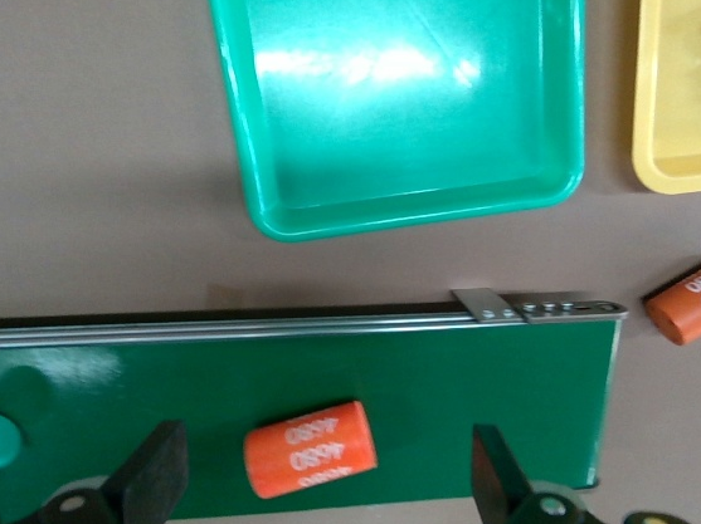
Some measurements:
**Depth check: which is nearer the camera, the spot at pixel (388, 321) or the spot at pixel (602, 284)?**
the spot at pixel (388, 321)

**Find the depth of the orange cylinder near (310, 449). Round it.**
Close to 33cm.

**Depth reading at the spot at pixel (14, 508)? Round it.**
I'd estimate 36cm.

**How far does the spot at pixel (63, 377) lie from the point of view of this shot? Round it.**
The depth is 33cm.

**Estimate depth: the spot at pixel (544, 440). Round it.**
The spot at pixel (544, 440) sits about 38cm away.

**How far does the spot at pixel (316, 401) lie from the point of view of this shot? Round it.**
That's 35cm.

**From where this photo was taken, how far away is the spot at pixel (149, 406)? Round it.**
Somewhere near 34cm.

